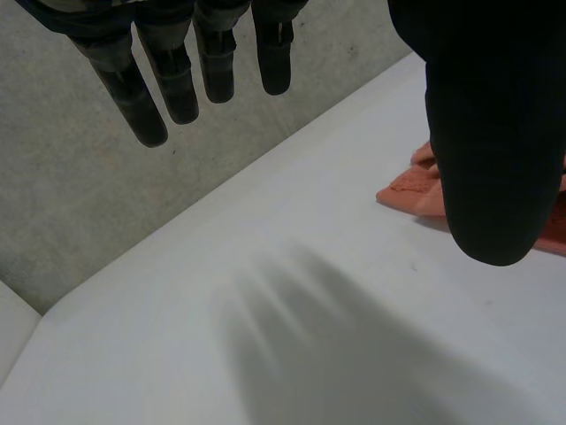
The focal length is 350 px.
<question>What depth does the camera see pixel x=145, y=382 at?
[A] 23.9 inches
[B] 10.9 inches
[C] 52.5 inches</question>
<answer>[B]</answer>
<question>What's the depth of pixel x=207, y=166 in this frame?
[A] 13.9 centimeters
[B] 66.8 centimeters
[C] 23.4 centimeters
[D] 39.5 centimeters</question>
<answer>[B]</answer>
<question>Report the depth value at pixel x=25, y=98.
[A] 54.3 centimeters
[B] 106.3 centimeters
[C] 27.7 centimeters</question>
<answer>[A]</answer>
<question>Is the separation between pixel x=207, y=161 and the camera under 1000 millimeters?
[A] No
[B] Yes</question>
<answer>[B]</answer>
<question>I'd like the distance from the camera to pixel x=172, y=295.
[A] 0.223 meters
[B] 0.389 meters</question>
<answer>[B]</answer>
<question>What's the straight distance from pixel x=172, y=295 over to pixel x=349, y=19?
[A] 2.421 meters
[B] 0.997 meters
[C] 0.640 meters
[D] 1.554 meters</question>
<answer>[C]</answer>
